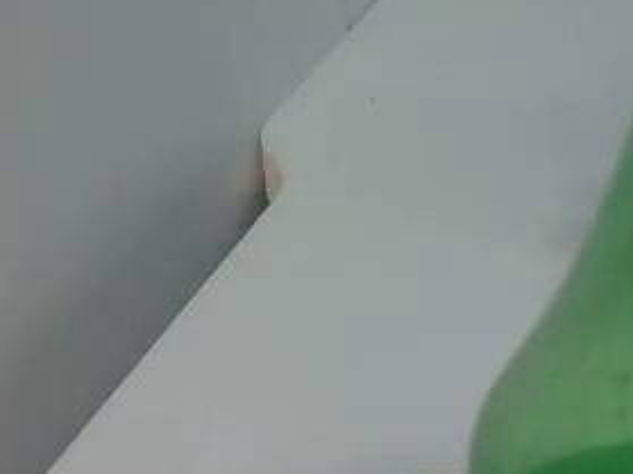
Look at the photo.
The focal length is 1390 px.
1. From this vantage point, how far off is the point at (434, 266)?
Approximately 43 centimetres.
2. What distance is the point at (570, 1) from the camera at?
I'd estimate 62 centimetres.
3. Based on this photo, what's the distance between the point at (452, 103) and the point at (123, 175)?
roughly 14 centimetres
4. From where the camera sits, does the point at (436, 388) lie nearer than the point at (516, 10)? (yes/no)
yes
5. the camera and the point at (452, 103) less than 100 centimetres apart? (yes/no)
yes
